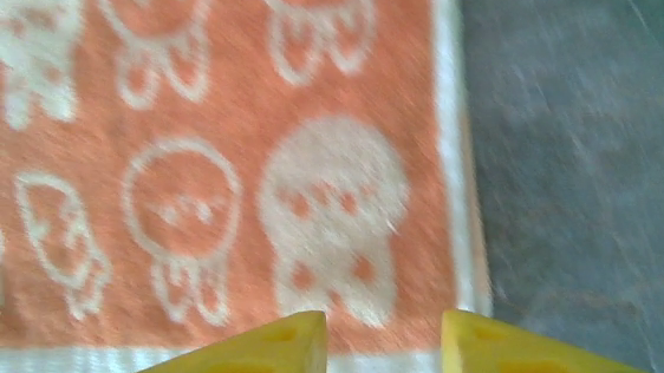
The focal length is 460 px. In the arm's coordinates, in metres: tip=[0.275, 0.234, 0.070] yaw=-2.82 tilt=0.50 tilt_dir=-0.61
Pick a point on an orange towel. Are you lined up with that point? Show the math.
Orange towel: at (232, 126)
Going straight down, the gripper lands at: (436, 261)
Gap right in the picture ≈ -0.073 m
Gap up in the picture ≈ 0.042 m
Picture right, in the arm's axes = (cos(yaw), sin(yaw)) = (cos(-2.82), sin(-2.82)) = (-0.949, -0.316)
Picture up, in the arm's axes = (-sin(yaw), cos(yaw)) = (0.316, -0.949)
Move = gap right × picture right + gap up × picture up = -0.073 × (-0.949, -0.316) + 0.042 × (0.316, -0.949) = (0.083, -0.017) m
New position = tip + move = (0.275, 0.234) + (0.083, -0.017) = (0.358, 0.217) m
Length of the move = √(0.083² + (-0.017)²) = 0.085 m
Lined up (within 0.02 m)? 0.085 ≥ 0.02, so no
